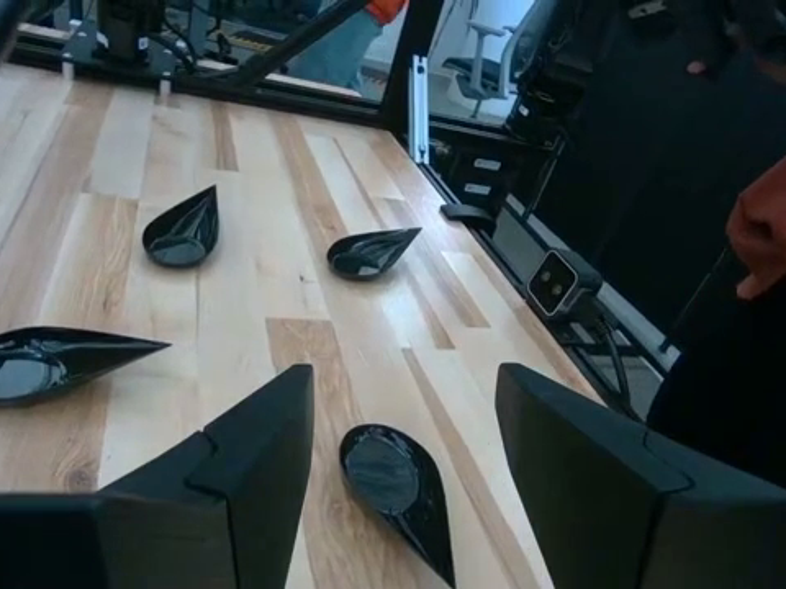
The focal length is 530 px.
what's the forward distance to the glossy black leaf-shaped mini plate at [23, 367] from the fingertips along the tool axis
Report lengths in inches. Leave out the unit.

5.2

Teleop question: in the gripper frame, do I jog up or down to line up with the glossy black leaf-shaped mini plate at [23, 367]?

down

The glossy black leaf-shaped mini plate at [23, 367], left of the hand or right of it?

left

